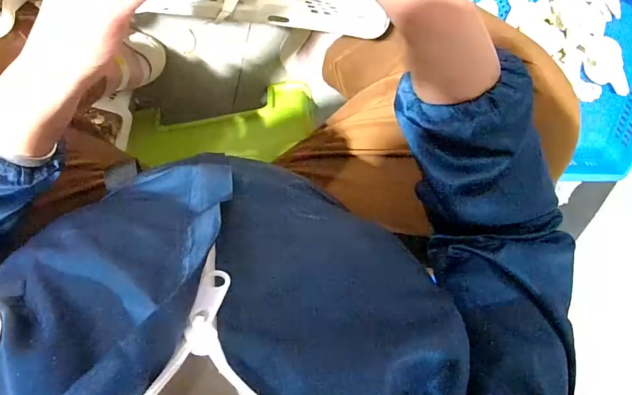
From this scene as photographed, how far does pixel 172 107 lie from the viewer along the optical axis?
0.746 meters

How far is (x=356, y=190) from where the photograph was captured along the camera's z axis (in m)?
0.388

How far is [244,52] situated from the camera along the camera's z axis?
71.9cm

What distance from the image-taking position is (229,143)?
0.669 m

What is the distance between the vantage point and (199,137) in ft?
2.274

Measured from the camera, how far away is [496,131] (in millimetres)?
222

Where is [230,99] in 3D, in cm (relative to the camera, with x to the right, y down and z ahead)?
(-16.7, -19.5, 77.2)

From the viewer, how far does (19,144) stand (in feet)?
0.629

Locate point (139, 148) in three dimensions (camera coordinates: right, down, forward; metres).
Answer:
(-0.325, -0.093, 0.696)

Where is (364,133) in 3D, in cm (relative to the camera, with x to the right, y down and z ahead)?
(4.9, -6.3, 39.5)

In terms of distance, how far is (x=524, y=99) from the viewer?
8.79 inches

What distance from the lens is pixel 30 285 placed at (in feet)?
0.429
